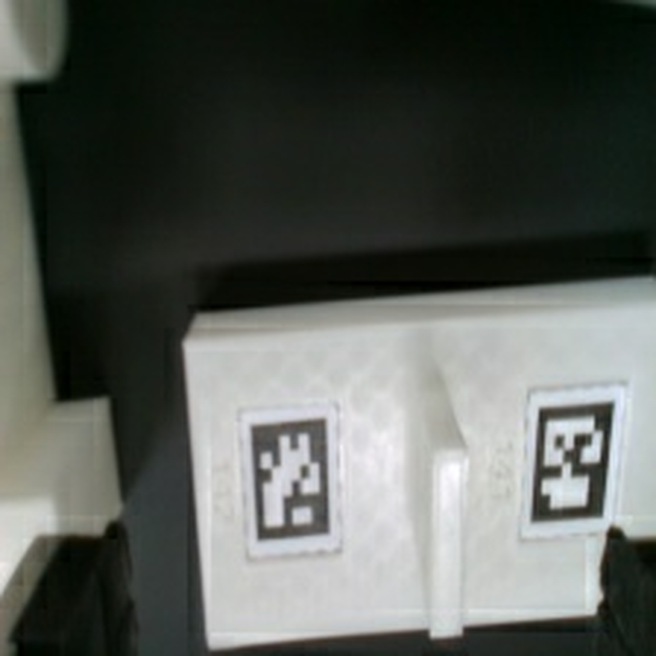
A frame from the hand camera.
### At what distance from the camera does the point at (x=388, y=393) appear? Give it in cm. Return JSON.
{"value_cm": 11.9}

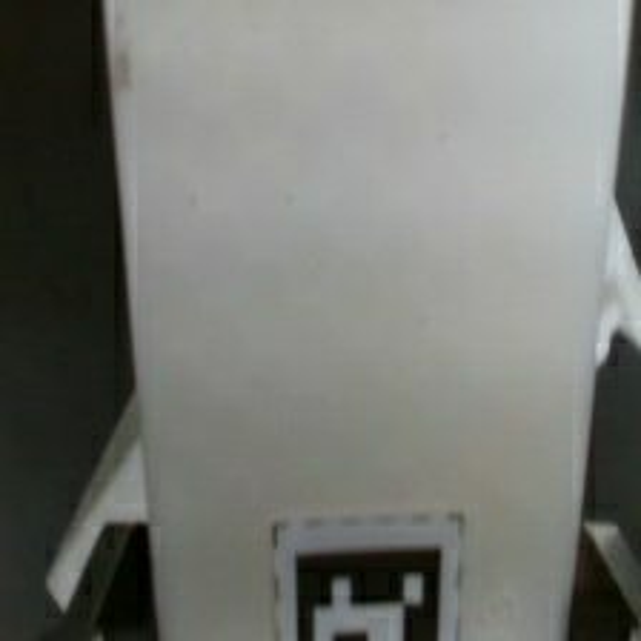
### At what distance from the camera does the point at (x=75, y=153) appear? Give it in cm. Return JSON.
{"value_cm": 21.2}

